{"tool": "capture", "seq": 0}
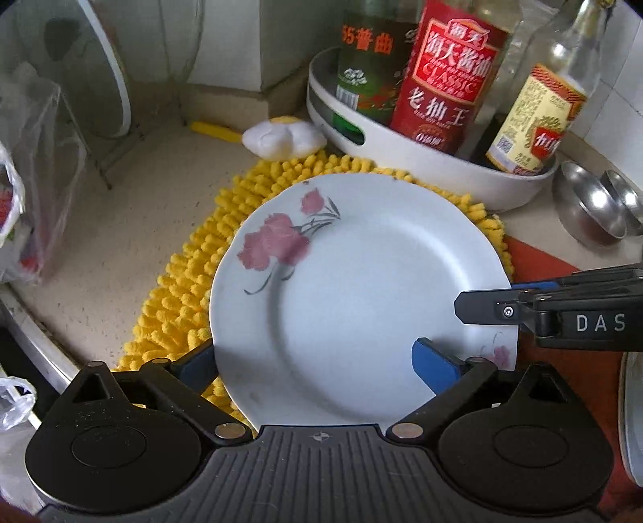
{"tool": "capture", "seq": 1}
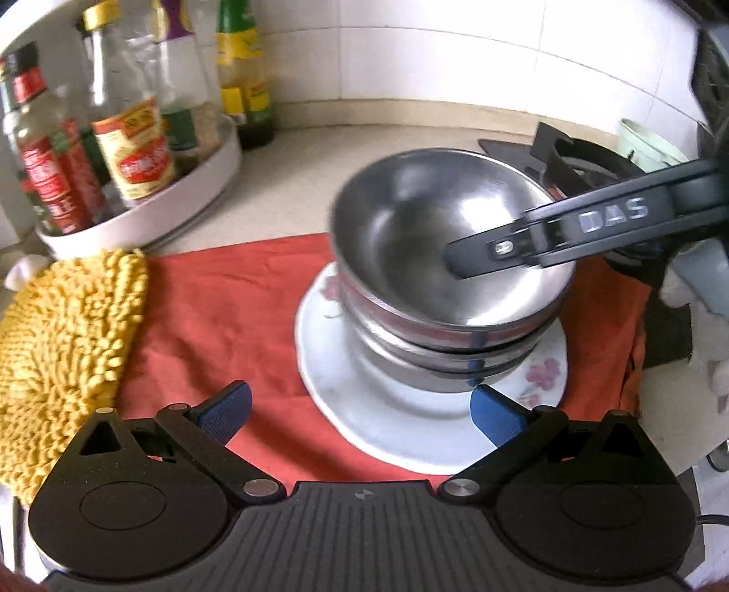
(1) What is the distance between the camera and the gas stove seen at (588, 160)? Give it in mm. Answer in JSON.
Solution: {"result_mm": 392}
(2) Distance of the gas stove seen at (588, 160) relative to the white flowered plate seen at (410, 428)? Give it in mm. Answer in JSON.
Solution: {"result_mm": 467}
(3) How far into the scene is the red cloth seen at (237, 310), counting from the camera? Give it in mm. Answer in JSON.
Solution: {"result_mm": 256}
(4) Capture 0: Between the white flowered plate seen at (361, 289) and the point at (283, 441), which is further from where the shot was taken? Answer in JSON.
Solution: {"result": "white flowered plate seen at (361, 289)"}
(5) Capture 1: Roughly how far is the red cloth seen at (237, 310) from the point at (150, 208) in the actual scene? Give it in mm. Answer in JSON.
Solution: {"result_mm": 144}
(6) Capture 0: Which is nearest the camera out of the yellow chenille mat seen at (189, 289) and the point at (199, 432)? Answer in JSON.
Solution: {"result": "point at (199, 432)"}
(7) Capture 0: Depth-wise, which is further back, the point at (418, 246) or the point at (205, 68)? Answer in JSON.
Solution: {"result": "point at (205, 68)"}
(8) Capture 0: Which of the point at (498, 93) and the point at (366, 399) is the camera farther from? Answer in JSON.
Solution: {"result": "point at (498, 93)"}
